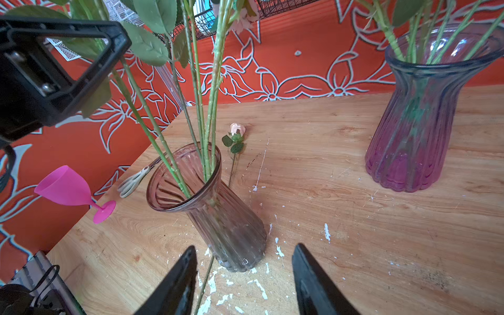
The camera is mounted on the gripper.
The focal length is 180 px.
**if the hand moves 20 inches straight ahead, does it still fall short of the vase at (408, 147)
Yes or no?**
No

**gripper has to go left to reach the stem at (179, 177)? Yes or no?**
Yes

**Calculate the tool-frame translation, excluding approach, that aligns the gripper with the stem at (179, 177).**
Left: 0.085 meters; down: 0.046 meters

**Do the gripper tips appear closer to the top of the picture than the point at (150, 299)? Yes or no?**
Yes

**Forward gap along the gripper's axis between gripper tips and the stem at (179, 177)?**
0.133 meters

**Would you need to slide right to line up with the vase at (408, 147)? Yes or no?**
Yes

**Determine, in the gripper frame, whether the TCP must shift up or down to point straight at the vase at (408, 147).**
Down

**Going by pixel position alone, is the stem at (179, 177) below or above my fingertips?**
Above

